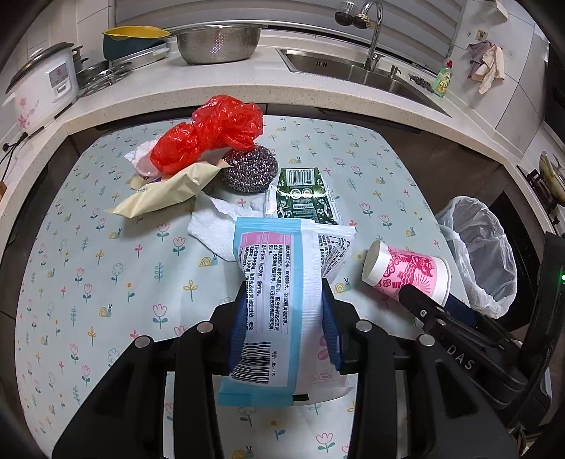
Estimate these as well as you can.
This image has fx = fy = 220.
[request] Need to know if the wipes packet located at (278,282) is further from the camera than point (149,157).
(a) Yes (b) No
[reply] b
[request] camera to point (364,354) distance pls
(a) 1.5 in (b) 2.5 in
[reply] b
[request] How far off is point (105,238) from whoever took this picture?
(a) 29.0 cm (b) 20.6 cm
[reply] b
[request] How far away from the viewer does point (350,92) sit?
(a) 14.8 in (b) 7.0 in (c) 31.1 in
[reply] a
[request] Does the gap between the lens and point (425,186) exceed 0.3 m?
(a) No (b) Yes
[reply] b
